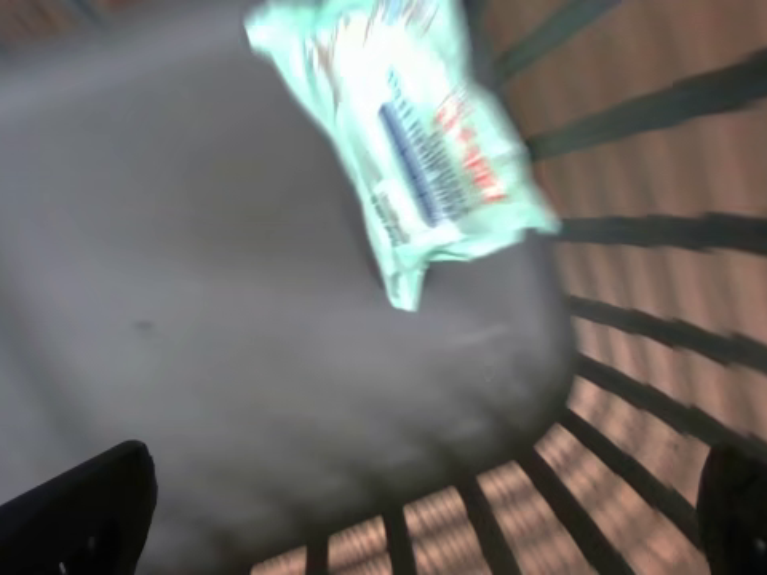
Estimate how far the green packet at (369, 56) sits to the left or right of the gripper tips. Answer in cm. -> 1.8 cm to the left.
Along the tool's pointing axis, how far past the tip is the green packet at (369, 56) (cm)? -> 14.1 cm along the approach axis.
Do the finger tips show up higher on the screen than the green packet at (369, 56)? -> No.
